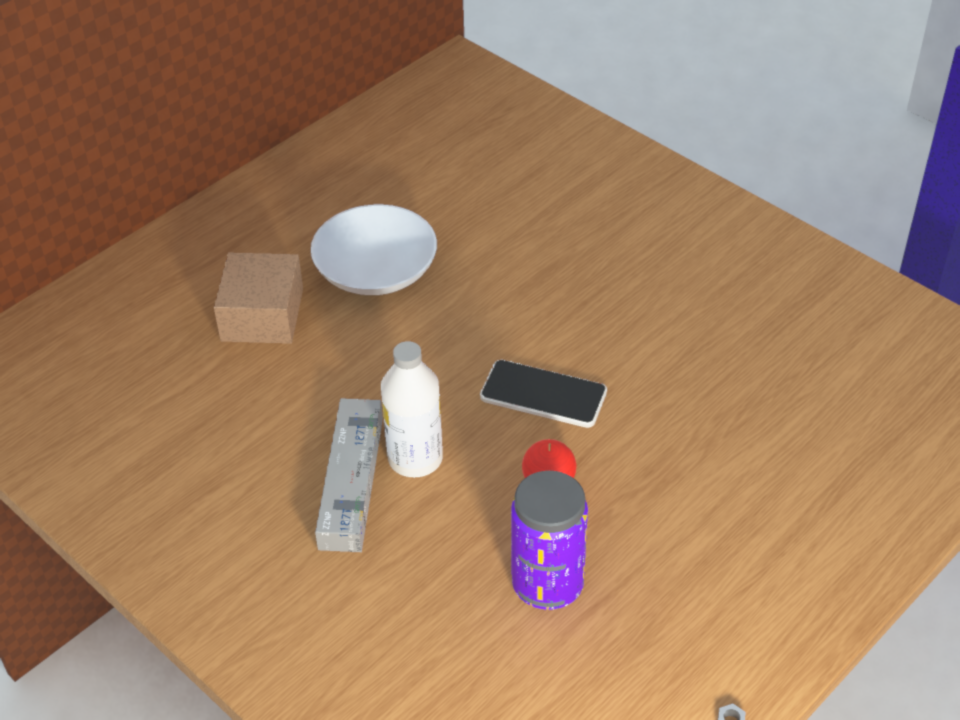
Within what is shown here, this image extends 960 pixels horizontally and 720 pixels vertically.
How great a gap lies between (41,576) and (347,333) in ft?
2.320

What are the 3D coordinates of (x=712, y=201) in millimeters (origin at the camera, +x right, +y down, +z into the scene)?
(318, -216, 2044)

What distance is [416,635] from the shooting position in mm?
1573

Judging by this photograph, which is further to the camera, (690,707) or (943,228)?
(943,228)

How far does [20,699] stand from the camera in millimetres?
2305

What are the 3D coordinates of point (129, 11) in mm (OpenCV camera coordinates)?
(-428, -425, 1826)

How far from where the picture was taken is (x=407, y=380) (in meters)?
1.622

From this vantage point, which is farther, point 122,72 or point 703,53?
point 703,53

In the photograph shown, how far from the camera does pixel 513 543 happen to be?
154.6 centimetres

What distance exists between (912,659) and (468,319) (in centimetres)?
96.0

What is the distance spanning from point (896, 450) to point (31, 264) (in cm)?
109.6

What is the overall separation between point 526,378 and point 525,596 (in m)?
0.323

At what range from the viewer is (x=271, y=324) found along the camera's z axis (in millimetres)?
1848

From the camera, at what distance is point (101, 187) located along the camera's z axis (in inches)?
76.30

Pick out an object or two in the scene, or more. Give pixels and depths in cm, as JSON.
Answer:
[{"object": "phone", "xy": [544, 393], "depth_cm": 179.5}, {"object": "box", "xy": [259, 298], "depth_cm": 184.1}]

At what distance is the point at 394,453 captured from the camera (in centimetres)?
170.2

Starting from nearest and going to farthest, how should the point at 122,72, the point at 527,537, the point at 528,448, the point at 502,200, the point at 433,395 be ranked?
the point at 527,537
the point at 433,395
the point at 528,448
the point at 122,72
the point at 502,200

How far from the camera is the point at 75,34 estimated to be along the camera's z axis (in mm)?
1783
